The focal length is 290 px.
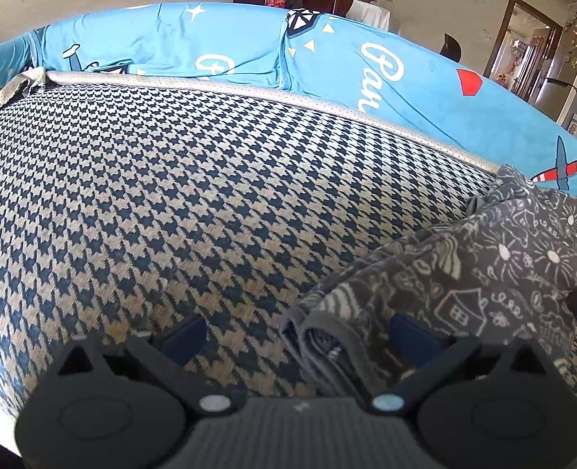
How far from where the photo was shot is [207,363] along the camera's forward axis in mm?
153

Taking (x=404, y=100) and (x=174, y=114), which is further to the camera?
(x=404, y=100)

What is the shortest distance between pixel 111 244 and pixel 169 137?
0.184 metres

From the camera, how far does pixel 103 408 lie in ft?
0.163

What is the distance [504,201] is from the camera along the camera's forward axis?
25.3cm

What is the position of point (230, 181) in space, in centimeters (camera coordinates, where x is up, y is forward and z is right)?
(5.3, 28.8, -5.8)

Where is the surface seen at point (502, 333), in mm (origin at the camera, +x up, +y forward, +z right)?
(-70, 161, 155)

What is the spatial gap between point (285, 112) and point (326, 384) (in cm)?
39.0

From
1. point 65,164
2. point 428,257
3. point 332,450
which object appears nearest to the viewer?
point 332,450

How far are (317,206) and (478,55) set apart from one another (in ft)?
13.821

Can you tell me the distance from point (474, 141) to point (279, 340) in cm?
52.3

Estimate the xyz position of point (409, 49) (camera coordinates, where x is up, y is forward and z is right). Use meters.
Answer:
(0.335, 0.417, 0.211)

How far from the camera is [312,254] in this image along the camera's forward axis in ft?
0.767

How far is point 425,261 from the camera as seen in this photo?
0.192m

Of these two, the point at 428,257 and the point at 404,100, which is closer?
the point at 428,257

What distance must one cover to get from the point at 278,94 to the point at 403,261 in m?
0.386

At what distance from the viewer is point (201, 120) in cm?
37.0

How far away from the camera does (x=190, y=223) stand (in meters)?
0.238

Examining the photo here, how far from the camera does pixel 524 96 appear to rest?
2.713 meters

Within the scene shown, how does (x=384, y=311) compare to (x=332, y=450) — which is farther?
(x=384, y=311)

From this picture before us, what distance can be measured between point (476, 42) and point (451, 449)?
440.4 cm

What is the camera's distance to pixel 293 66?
1.483 feet

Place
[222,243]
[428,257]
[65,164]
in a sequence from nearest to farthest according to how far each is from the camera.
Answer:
[428,257] → [222,243] → [65,164]
